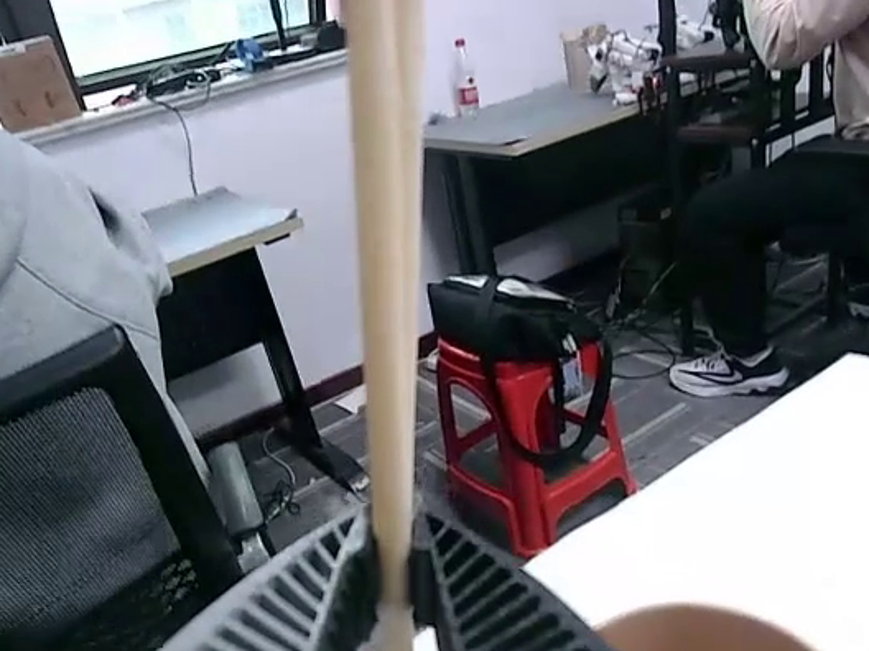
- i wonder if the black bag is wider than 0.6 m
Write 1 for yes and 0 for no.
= 0
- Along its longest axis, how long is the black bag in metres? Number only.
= 0.4
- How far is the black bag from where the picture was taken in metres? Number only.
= 1.4
